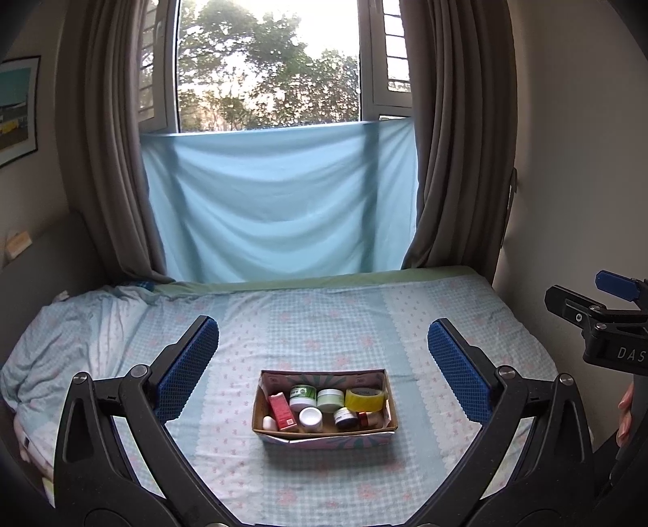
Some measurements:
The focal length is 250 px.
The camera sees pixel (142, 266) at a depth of 930 mm.
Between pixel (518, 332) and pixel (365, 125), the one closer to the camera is pixel (518, 332).
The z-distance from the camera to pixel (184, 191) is 1028 mm.
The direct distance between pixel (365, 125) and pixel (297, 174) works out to 365 mm.
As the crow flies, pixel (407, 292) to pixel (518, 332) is 488 mm.
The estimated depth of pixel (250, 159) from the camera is 1001 mm.
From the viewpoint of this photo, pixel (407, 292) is 929 mm away.
